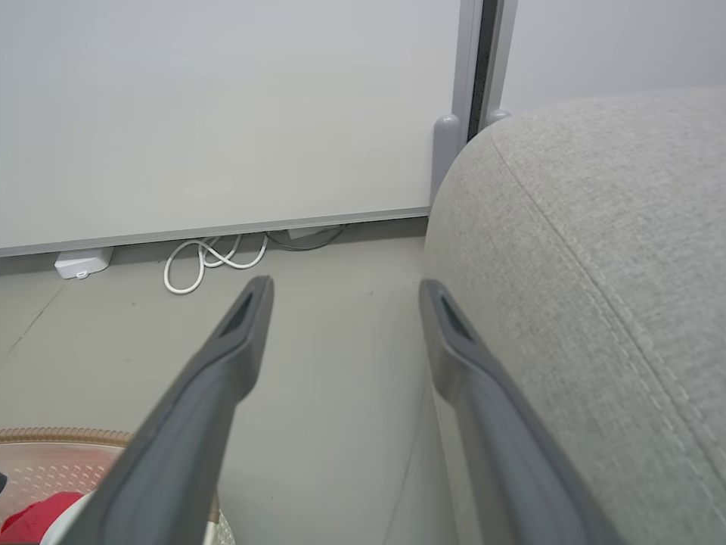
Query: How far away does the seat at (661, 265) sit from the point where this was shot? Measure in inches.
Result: About 5.7 in
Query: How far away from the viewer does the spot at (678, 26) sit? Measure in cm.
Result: About 50.7 cm
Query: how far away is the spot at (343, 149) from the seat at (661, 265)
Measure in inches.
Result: About 20.3 in
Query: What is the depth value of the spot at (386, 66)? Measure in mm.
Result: About 522 mm
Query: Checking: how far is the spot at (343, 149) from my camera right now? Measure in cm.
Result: About 59.9 cm
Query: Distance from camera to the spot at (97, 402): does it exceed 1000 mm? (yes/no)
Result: No
